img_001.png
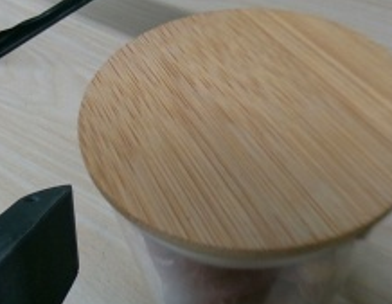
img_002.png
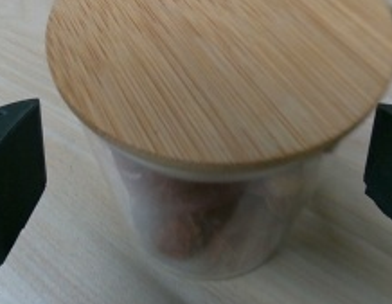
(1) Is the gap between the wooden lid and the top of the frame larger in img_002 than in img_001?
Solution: no
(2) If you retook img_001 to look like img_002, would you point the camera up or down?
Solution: down
